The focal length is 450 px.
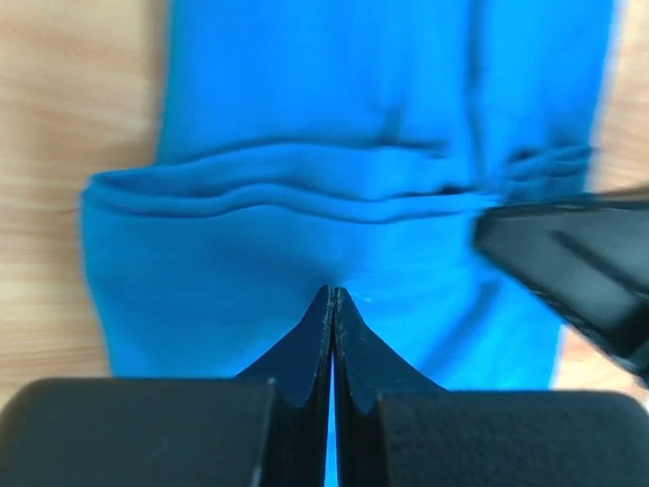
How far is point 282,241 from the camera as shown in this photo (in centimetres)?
13.9

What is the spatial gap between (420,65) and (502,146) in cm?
5.8

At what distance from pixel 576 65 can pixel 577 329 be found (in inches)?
4.91

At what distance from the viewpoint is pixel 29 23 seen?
0.098m

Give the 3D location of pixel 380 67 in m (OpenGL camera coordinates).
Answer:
(0.018, 0.057, -0.146)

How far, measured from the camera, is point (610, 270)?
6.36 inches

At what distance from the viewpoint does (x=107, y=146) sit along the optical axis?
4.44 inches

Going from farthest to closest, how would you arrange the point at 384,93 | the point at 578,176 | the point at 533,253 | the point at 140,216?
1. the point at 578,176
2. the point at 533,253
3. the point at 384,93
4. the point at 140,216

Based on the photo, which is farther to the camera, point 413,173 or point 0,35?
point 413,173

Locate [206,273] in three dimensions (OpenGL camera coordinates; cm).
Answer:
(-3.4, -0.8, -13.0)

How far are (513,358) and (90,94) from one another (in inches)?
8.49

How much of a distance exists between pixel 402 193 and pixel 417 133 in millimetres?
22

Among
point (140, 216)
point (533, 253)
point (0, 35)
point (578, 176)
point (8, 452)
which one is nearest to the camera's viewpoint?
point (8, 452)

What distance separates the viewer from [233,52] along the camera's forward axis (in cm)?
12.0

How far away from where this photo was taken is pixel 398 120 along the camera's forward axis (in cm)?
15.6

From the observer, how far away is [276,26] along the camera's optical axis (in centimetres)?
12.4

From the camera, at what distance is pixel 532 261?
0.172 metres

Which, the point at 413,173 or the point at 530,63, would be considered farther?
the point at 530,63

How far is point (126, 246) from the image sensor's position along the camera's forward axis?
0.117 metres

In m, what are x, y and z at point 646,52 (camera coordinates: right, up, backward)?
(0.173, 0.103, -0.236)

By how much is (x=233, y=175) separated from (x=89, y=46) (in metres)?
0.045

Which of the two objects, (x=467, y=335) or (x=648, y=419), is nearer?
(x=648, y=419)

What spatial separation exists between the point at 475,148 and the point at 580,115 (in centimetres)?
7.6
